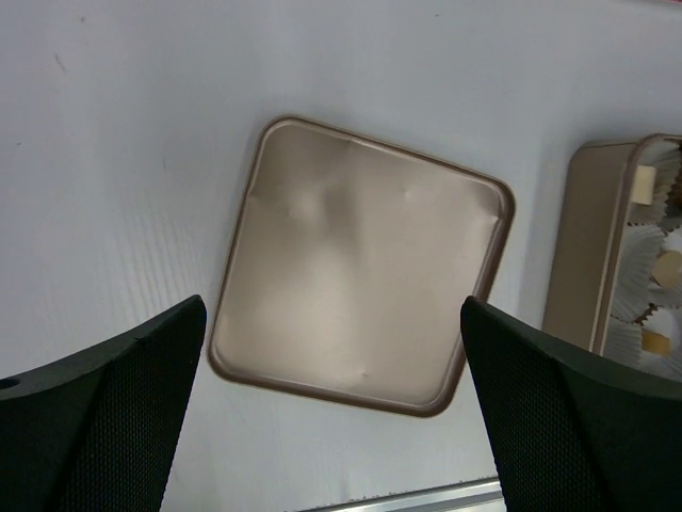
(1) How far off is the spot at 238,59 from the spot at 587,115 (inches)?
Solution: 10 inches
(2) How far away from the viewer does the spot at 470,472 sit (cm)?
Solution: 34 centimeters
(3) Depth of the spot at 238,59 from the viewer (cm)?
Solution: 26 centimeters
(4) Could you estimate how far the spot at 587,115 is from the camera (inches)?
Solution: 12 inches
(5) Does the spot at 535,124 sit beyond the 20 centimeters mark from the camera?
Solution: yep
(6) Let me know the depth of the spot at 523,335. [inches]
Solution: 4 inches
